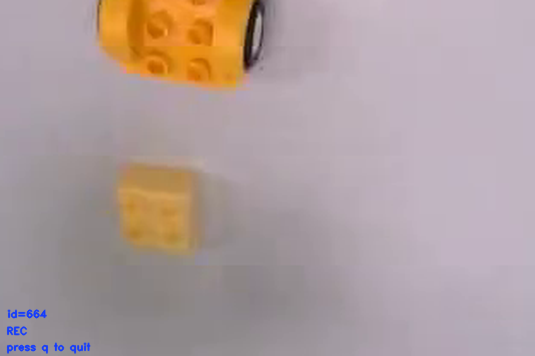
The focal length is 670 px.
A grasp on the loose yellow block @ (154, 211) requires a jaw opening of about 3.7 cm.
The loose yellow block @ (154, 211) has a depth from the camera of 30.9 cm.
